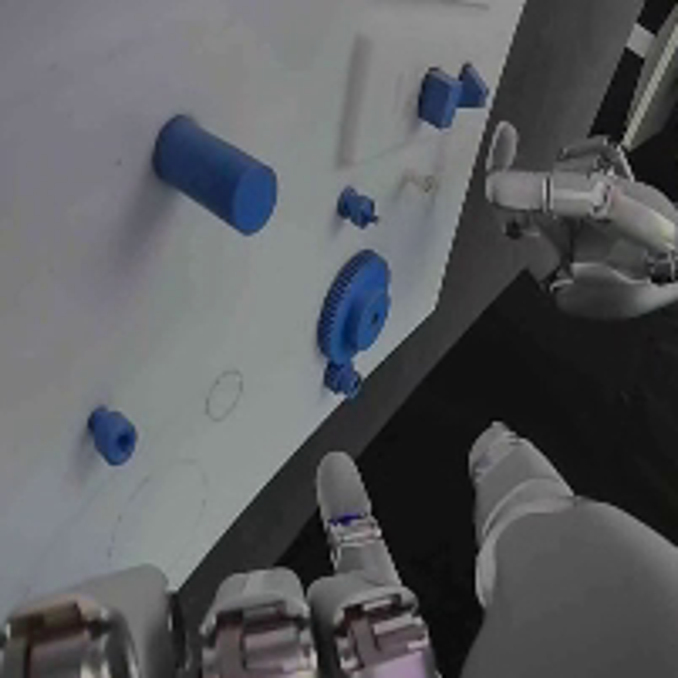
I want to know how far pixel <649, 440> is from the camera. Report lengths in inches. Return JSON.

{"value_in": 37.0}

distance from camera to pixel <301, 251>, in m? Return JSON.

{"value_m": 0.240}

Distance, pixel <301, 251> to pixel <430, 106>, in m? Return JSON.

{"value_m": 0.091}

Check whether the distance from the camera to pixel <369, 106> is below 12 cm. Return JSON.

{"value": false}

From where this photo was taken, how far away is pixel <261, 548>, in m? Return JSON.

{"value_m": 0.347}

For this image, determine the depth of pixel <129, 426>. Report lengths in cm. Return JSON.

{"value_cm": 15.1}

